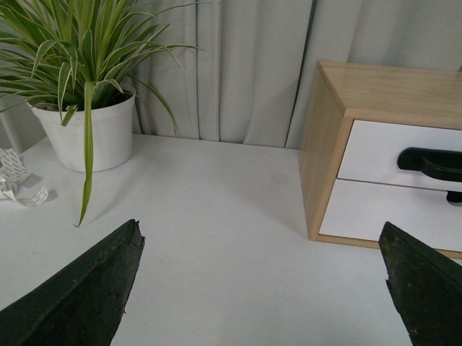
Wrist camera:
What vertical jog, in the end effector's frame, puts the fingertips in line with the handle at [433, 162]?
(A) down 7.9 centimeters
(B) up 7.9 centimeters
A
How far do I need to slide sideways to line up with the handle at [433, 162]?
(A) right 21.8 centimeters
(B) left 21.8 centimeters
A
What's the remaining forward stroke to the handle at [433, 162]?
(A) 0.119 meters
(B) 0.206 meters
B
